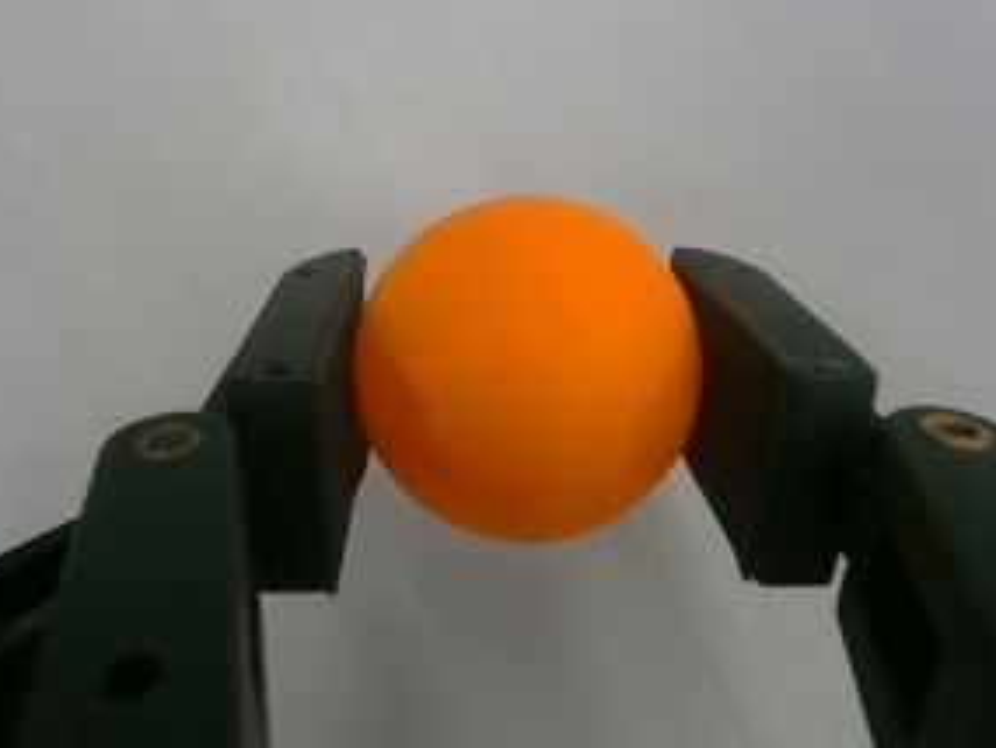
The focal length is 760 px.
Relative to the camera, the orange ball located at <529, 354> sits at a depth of 3 inches.
